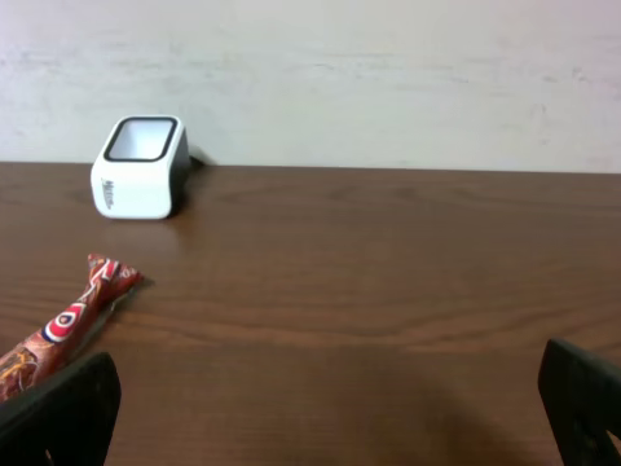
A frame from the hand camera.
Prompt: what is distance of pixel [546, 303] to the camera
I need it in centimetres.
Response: 35.7 centimetres or so.

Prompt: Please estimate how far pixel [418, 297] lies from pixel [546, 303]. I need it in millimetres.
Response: Approximately 110 millimetres.

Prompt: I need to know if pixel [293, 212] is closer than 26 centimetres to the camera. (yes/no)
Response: No

